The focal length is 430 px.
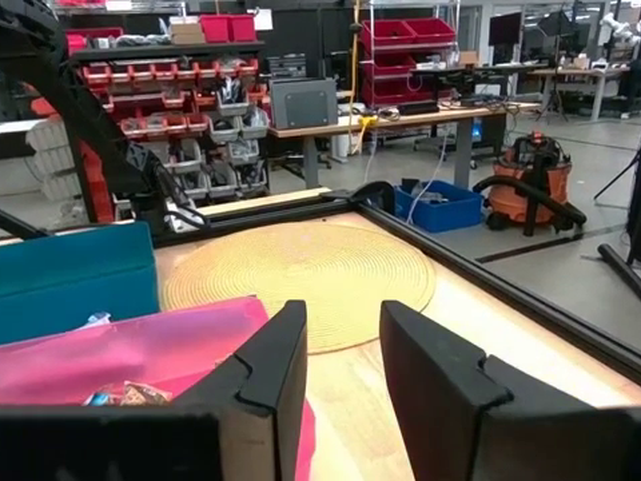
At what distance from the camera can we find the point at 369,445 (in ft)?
1.096

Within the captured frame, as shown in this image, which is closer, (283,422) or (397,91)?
(283,422)

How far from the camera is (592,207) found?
2974 millimetres

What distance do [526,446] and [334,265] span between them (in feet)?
1.849

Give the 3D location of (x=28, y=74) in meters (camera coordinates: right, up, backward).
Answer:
(-0.325, 0.185, -0.462)

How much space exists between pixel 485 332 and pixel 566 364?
0.078m

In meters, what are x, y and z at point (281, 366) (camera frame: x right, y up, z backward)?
(-0.006, -0.020, -0.069)

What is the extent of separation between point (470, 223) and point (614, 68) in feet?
10.685

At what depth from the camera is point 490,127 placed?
136.79 inches

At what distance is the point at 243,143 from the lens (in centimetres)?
230.2

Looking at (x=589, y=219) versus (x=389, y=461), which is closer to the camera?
(x=389, y=461)

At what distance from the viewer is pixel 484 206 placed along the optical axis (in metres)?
2.794

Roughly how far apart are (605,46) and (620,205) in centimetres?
265.3

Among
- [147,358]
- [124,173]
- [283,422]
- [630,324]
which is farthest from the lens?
[630,324]

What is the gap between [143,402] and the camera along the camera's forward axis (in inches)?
14.38

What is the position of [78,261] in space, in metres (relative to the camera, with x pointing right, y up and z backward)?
(-0.341, -0.029, -0.588)

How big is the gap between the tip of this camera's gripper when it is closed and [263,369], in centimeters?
4.5

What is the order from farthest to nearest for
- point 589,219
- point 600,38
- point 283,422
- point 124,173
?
point 600,38
point 589,219
point 124,173
point 283,422

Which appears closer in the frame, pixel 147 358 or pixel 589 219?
pixel 147 358

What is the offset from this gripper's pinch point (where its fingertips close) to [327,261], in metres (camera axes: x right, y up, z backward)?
(0.004, -0.011, -0.519)

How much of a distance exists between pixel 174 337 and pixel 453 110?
2.711m

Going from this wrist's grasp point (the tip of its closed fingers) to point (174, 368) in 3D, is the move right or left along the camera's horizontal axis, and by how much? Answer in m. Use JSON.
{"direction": "left", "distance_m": 0.147}

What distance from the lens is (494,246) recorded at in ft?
8.147

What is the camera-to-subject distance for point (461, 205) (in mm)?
2677

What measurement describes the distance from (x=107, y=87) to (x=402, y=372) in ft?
7.957

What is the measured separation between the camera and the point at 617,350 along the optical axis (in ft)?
1.299

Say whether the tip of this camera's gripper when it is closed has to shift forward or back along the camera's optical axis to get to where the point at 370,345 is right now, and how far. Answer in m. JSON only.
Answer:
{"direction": "forward", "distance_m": 0.338}
